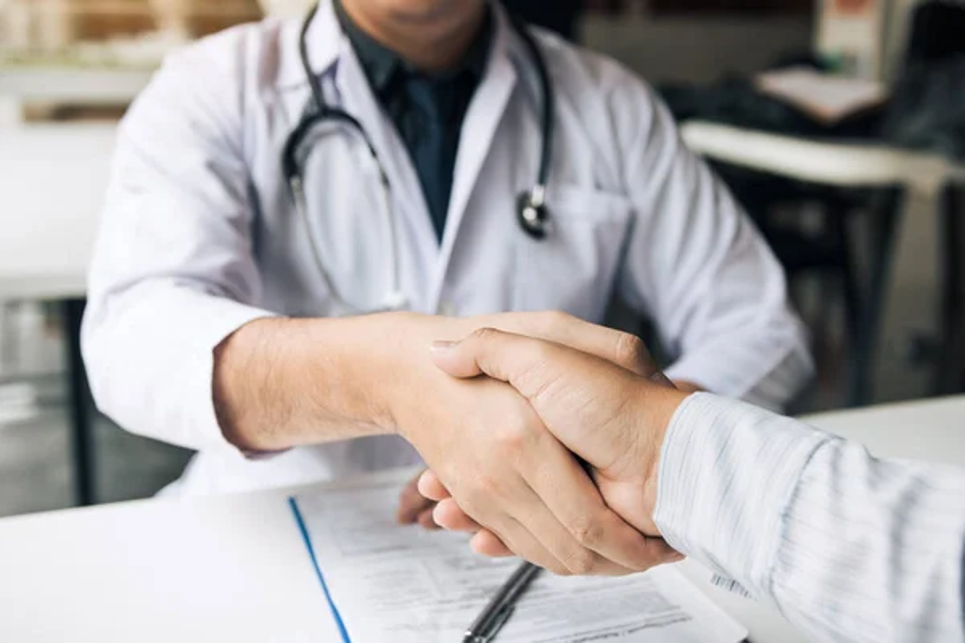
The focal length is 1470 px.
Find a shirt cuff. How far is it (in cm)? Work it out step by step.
Location: (730, 486)
Endpoints: (726, 584), (735, 401)
Size in the image = sqrt((735 - 726)**2 + (584 - 401)**2) = 183 px
Physical size ~ 8.5 cm
Depth = focal length * physical size / size in the image = 1470 * 8.5 / 183 = 68.3 cm
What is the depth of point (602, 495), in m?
0.73
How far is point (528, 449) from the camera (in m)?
0.73
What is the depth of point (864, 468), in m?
0.66
